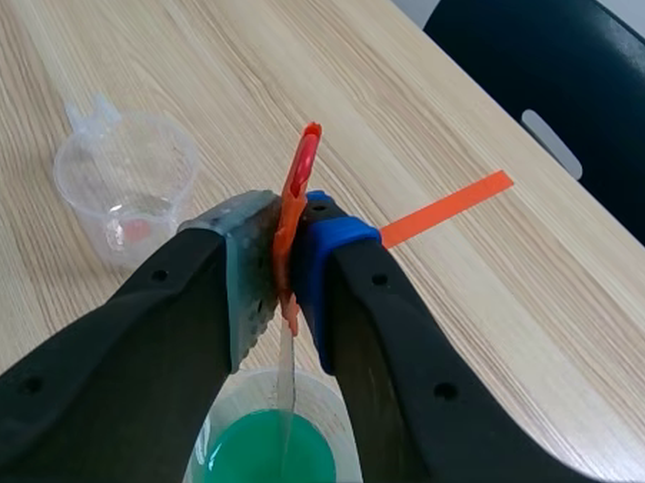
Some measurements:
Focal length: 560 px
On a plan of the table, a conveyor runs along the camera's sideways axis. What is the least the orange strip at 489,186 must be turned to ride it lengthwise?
32 degrees.
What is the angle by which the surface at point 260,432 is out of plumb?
72 degrees.
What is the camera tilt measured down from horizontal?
58 degrees.
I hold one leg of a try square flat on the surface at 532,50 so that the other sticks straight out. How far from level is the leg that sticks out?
21 degrees.
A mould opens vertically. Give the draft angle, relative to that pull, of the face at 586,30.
44 degrees.
